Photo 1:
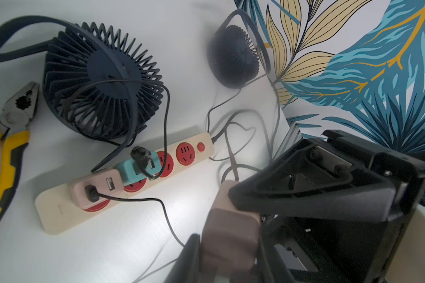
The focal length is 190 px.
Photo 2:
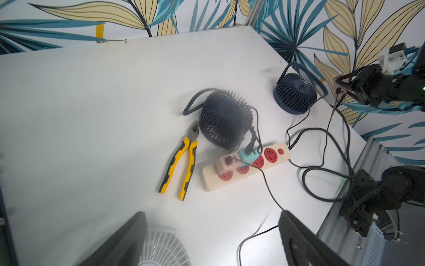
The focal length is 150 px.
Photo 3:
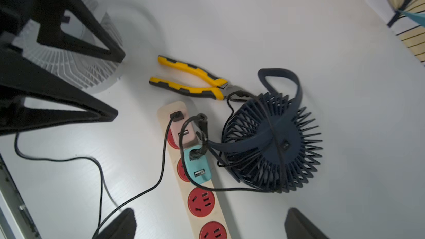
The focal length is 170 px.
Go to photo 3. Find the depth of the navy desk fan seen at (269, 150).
22.5 centimeters.
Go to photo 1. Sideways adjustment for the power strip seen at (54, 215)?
17.8 centimeters to the left.
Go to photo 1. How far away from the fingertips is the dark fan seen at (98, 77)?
22.1 centimeters.
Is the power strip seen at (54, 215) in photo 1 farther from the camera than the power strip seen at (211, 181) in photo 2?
No.
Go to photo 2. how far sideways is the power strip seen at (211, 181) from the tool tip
0.3 centimeters to the left.
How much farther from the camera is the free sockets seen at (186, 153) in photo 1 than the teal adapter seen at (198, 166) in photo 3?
12.1 centimeters.
